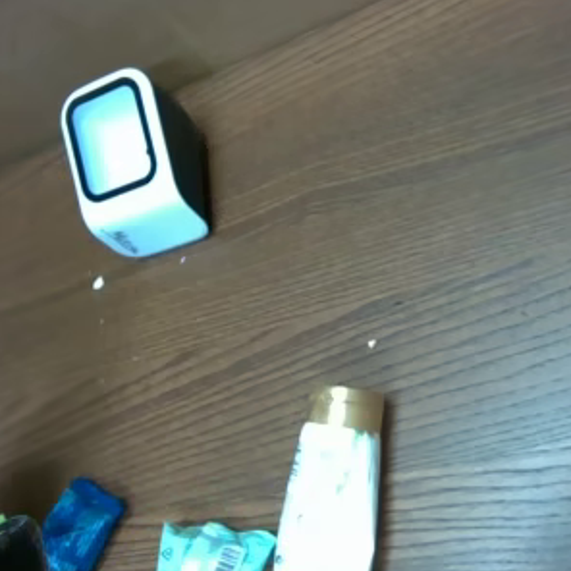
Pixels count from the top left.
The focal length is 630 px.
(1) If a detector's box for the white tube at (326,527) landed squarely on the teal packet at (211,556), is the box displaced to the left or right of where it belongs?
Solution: Left
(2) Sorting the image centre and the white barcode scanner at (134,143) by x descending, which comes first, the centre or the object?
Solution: The centre
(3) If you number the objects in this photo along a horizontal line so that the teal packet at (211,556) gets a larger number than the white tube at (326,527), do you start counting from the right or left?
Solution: Right
